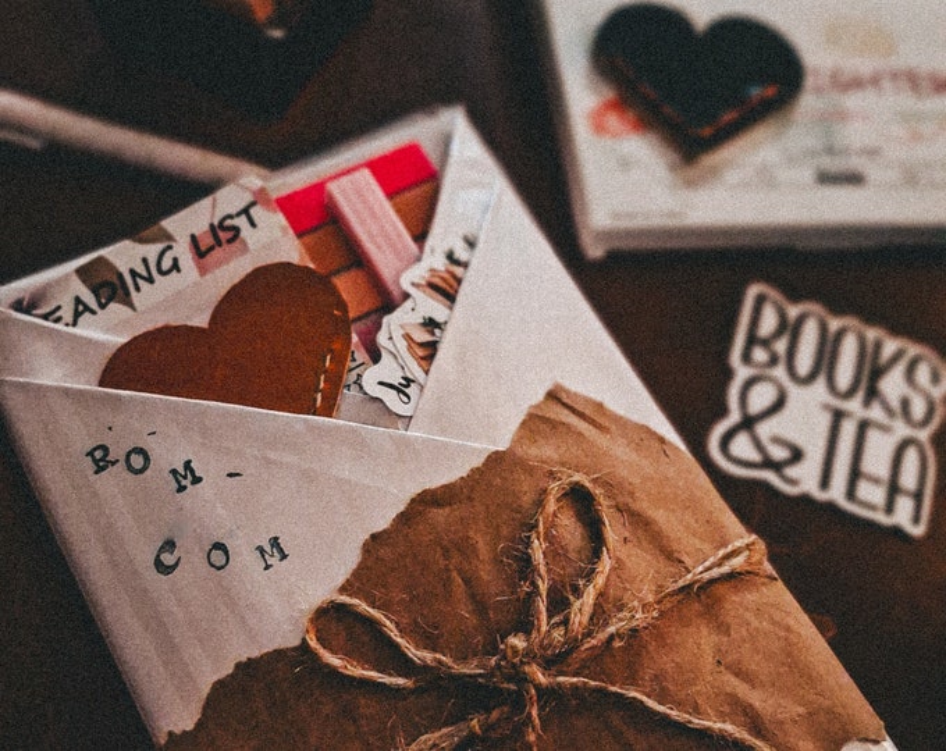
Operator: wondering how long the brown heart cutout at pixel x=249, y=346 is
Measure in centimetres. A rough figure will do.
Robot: ~6 cm
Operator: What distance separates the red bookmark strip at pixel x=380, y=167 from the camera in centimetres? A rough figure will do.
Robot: ~25 cm
